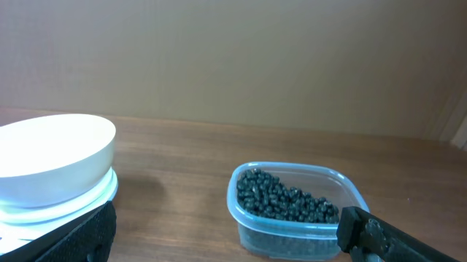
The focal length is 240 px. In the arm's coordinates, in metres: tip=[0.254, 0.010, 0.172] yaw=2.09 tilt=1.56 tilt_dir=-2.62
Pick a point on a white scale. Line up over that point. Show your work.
White scale: at (26, 223)
Going straight down, the gripper lands: below the picture
Error right in the picture ≈ -0.232 m
Error up in the picture ≈ 0.129 m
Picture right, in the arm's axes = (cos(yaw), sin(yaw)) = (cos(2.09), sin(2.09)) = (-0.496, 0.868)
Picture up, in the arm's axes = (-sin(yaw), cos(yaw)) = (-0.868, -0.496)
Move = error right × picture right + error up × picture up = -0.232 × (-0.496, 0.868) + 0.129 × (-0.868, -0.496) = (0.003, -0.265) m
New position = tip + move = (0.254, 0.010) + (0.003, -0.265) = (0.257, -0.255) m
Length of the move = √(0.003² + (-0.265)²) = 0.265 m
Lined up already (within 0.02 m)? 0.265 ≥ 0.02, so no
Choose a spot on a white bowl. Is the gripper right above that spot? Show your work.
White bowl: at (57, 146)
Going straight down, the gripper lands: below the picture
Error right in the picture ≈ -0.271 m
Error up in the picture ≈ 0.252 m
Picture right, in the arm's axes = (cos(yaw), sin(yaw)) = (cos(2.09), sin(2.09)) = (-0.496, 0.868)
Picture up, in the arm's axes = (-sin(yaw), cos(yaw)) = (-0.868, -0.496)
Move = error right × picture right + error up × picture up = -0.271 × (-0.496, 0.868) + 0.252 × (-0.868, -0.496) = (-0.084, -0.360) m
New position = tip + move = (0.254, 0.010) + (-0.084, -0.360) = (0.170, -0.350) m
Length of the move = √((-0.084)² + (-0.360)²) = 0.370 m
Lined up (within 0.02 m)? 0.370 ≥ 0.02, so no
